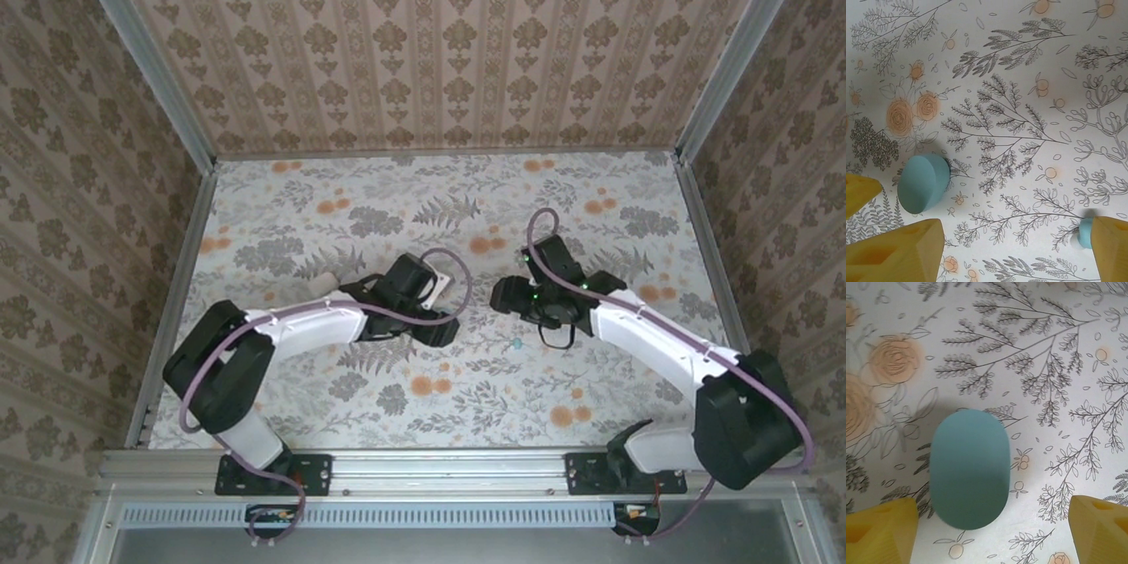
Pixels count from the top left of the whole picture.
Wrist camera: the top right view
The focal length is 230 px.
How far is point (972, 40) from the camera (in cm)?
20.3
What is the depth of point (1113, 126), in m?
0.161
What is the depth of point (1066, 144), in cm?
17.6
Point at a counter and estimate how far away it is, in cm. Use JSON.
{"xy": [1060, 88], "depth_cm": 17.5}
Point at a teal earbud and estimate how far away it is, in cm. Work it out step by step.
Location: (1083, 232)
Opposite edges: (1084, 248), (1085, 218)
Span in pixels = sqrt((1085 - 1084)**2 + (248 - 218)**2) = 30 px
True span ~ 2.1 cm
Depth = focal length * true span / span in pixels = 230 * 2.1 / 30 = 16.1 cm
